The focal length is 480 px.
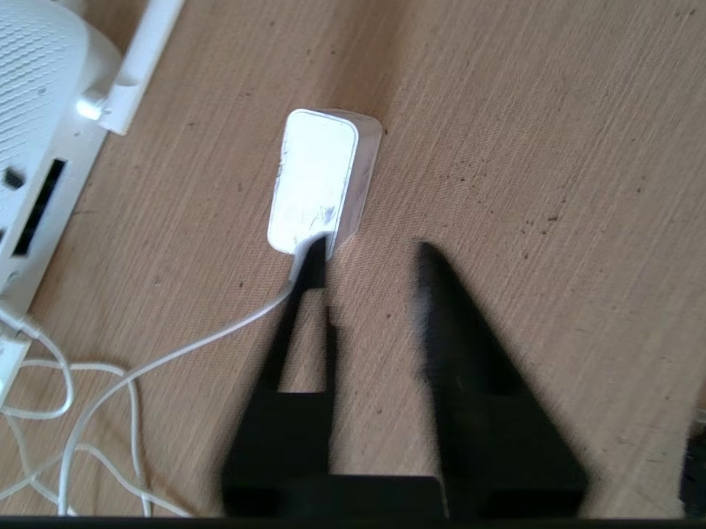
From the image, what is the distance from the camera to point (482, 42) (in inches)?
8.58

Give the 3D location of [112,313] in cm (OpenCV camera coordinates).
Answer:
(-13.0, 2.7, 25.2)

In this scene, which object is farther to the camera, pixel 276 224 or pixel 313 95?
pixel 313 95

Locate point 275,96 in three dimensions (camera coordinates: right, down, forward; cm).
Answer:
(-3.9, -8.3, 23.6)

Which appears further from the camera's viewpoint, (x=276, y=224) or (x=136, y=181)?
(x=136, y=181)

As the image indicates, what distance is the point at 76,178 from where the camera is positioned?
245mm

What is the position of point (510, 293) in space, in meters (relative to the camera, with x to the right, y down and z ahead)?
(0.070, 0.013, 0.217)

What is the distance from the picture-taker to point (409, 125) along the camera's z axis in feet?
0.733

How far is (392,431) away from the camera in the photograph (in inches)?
8.95

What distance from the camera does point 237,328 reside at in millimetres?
240

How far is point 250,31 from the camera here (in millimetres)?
238

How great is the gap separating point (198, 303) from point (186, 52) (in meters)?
0.131

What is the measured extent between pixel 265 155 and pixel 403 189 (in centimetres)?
7.1

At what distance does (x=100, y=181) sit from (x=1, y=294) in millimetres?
77

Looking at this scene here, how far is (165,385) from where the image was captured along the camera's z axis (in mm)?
247

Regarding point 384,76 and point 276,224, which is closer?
point 276,224

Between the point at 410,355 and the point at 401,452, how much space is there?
0.153 ft

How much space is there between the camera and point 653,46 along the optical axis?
20.6 centimetres

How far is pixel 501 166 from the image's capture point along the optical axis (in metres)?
0.217

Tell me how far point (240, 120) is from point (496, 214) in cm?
13.3

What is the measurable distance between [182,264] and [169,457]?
0.336 ft
